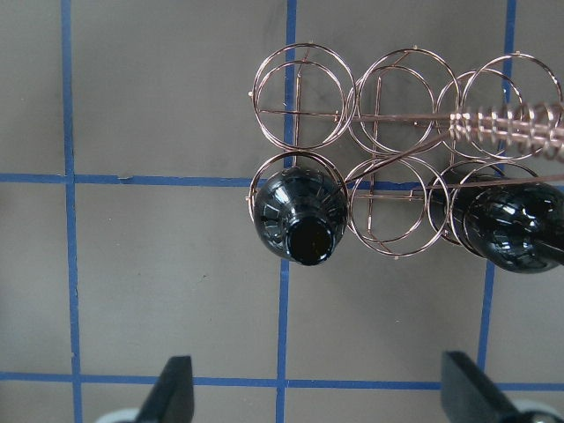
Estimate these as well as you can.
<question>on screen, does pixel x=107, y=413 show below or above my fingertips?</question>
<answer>below</answer>
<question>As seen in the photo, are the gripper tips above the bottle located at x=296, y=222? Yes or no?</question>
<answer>no</answer>
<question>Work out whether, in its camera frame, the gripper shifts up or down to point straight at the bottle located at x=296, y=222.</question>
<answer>up</answer>
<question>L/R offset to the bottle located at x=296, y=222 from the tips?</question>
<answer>left: 6 mm</answer>
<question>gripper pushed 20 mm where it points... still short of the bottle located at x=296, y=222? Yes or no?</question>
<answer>yes</answer>
